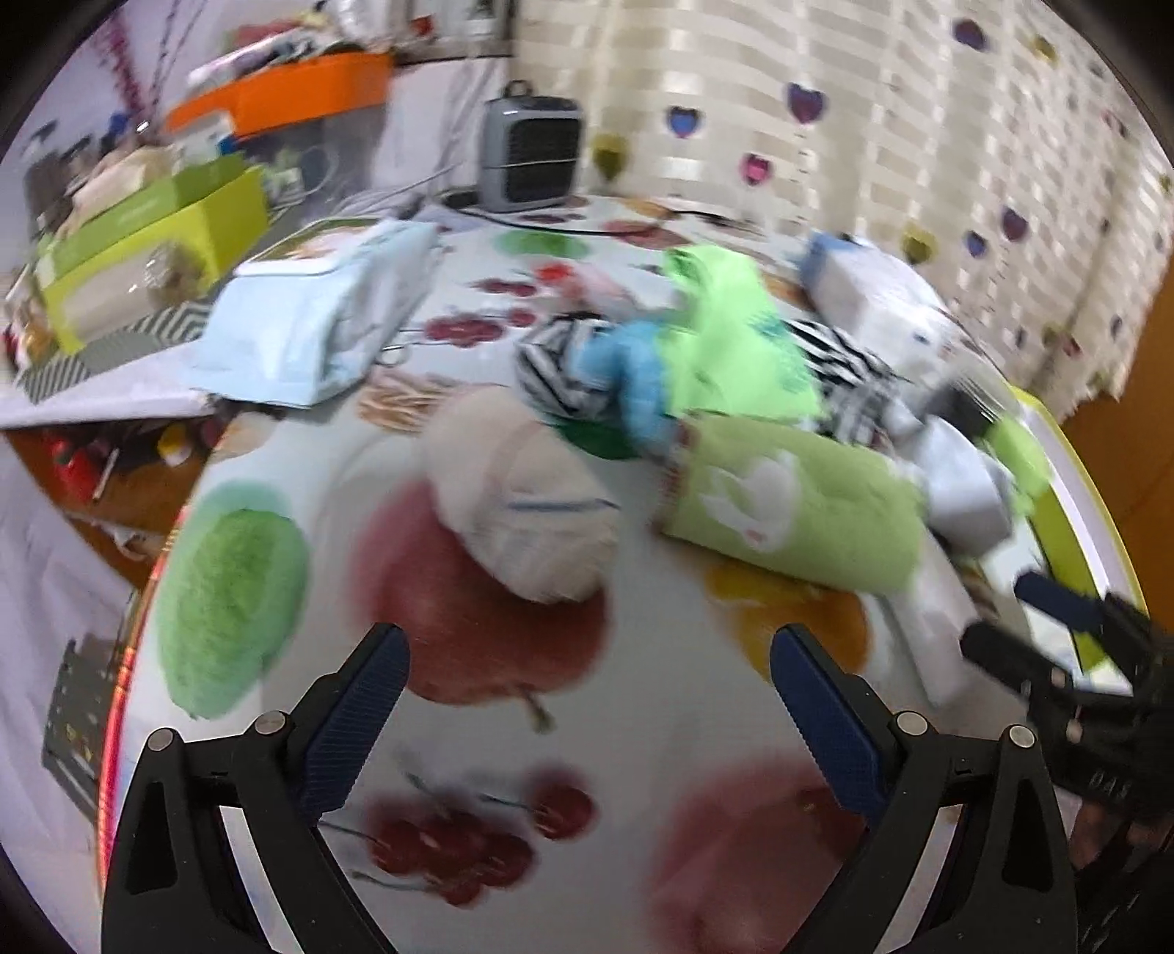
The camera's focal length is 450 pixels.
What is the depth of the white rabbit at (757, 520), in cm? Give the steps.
Actual size ≈ 2.9 cm
Edges: (747, 474), (764, 552)
Size in the image = sqrt((764 - 747)^2 + (552 - 474)^2) = 80 px
Distance from the camera = focal length * actual size / size in the image = 450 * 2.9 / 80 = 16.3 cm
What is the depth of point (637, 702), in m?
0.135
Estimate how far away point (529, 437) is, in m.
0.140
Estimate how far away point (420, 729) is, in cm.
12.1
